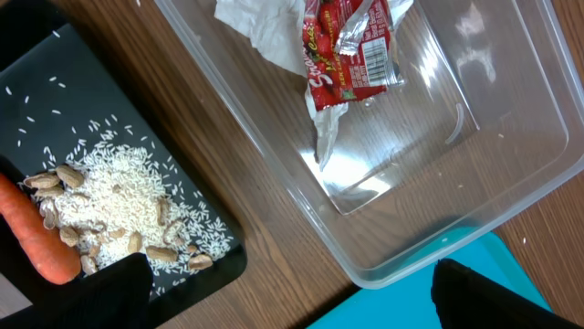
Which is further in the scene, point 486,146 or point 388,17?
point 486,146

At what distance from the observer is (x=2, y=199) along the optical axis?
0.259 metres

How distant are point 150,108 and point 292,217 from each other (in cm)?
16.8

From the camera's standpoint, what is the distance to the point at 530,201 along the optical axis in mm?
193

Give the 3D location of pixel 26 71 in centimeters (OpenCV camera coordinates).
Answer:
(-22.9, -8.0, 25.2)

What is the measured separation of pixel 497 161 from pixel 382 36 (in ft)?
0.599

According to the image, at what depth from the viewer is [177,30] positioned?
0.546 ft

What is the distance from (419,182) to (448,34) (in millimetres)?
135

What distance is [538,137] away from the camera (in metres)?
0.216

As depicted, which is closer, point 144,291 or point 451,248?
point 144,291

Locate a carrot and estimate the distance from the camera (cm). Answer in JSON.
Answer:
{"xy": [33, 247], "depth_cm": 26.1}

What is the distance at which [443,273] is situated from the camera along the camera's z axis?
3.52 inches

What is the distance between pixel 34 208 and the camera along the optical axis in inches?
10.59

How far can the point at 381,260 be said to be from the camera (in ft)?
1.022

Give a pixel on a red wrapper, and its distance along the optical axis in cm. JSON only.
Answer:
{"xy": [351, 46], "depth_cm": 21.3}

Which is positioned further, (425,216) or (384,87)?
(425,216)

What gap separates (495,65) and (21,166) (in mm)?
412

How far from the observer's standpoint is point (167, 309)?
0.290 metres

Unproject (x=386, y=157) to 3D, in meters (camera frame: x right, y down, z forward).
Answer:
(0.089, -0.008, 0.285)
